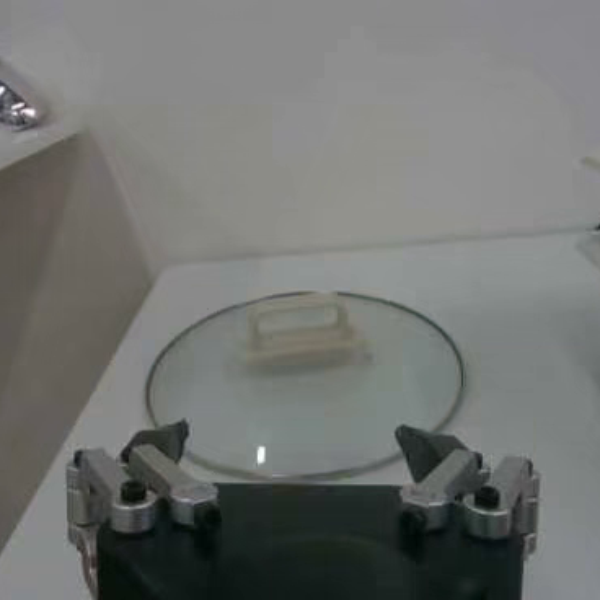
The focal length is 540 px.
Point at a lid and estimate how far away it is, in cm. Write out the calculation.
Position in the image: (302, 372)
Edges: (147, 385), (462, 385)
Apparent size = 462 - 147 = 315 px
Real size: about 27.5 cm
Distance = focal length * real size / apparent size = 540 * 27.5 / 315 = 47.1 cm
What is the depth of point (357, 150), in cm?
66.7
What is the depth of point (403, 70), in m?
0.62
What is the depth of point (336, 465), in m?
0.38
